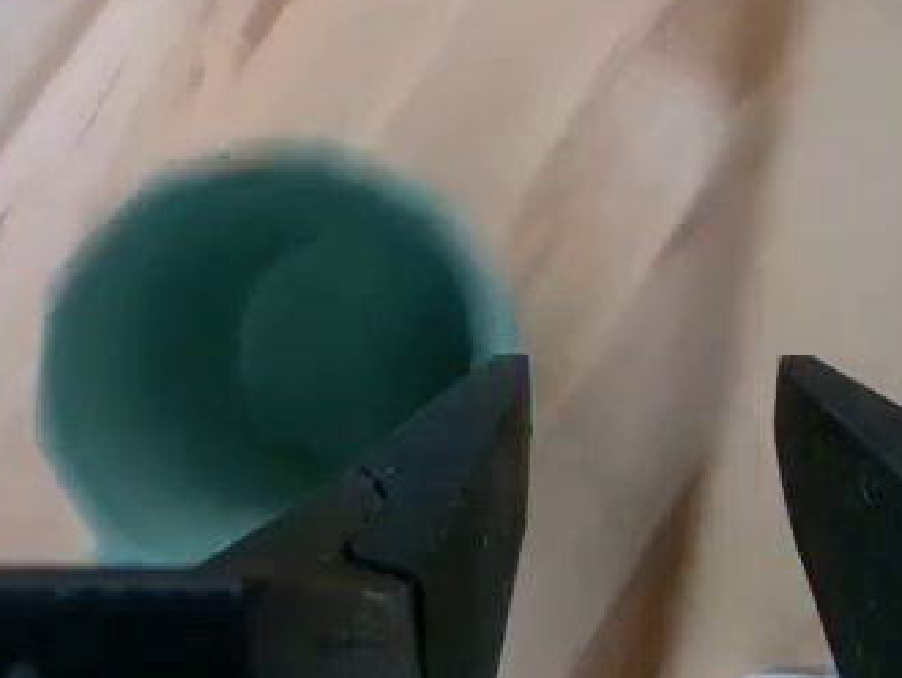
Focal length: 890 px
- Range to the teal-green mug at (x=252, y=359)? I need it in millimetres. Leave out the unit.
= 251
- Left or right of the claw is the teal-green mug at (x=252, y=359)?
= left
